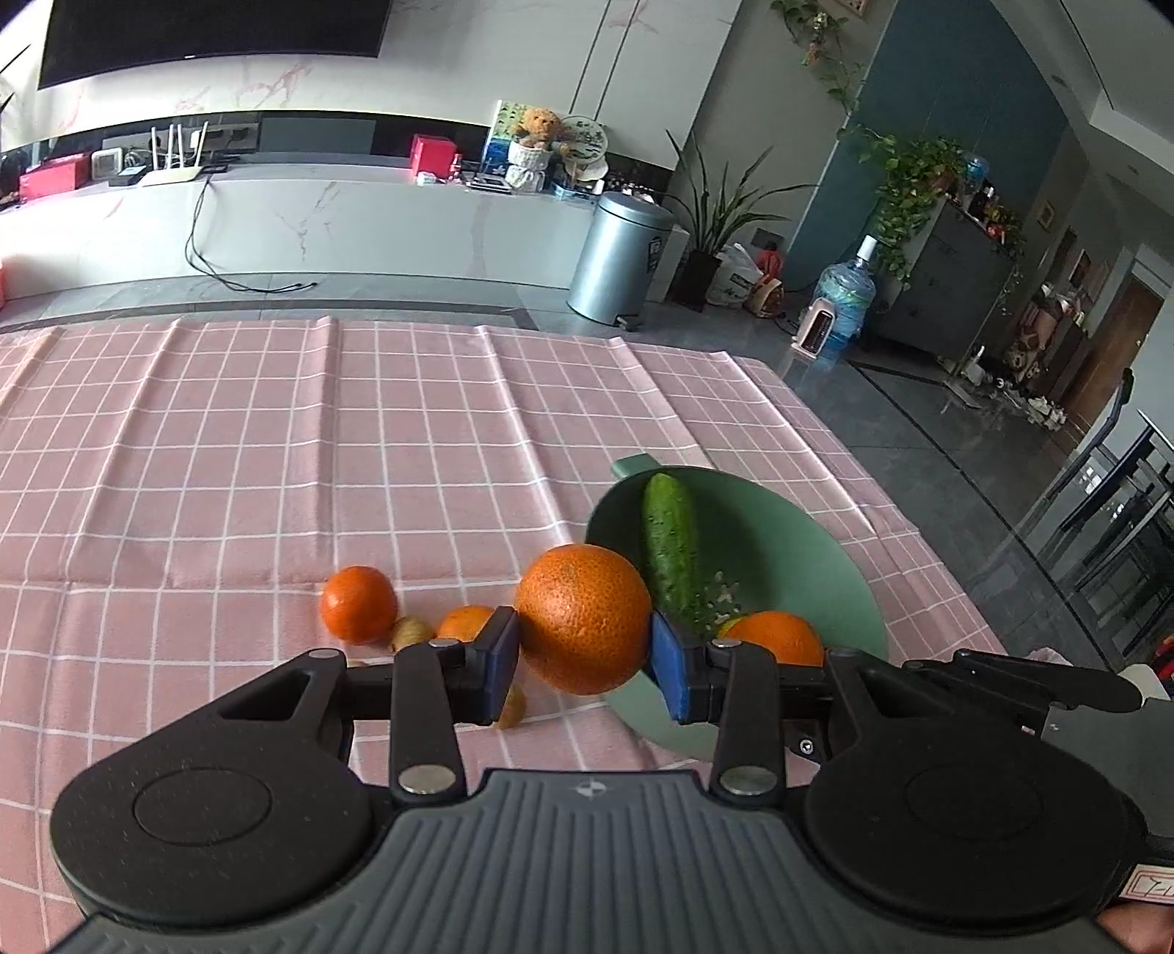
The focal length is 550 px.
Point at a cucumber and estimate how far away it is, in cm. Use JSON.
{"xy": [670, 528], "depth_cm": 31.8}
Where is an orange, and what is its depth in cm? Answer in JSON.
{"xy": [585, 604], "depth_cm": 14.1}
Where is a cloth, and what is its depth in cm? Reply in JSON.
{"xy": [189, 475], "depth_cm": 31.6}
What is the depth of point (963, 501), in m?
1.688
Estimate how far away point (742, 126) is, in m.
1.816
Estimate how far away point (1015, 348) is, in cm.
358.6
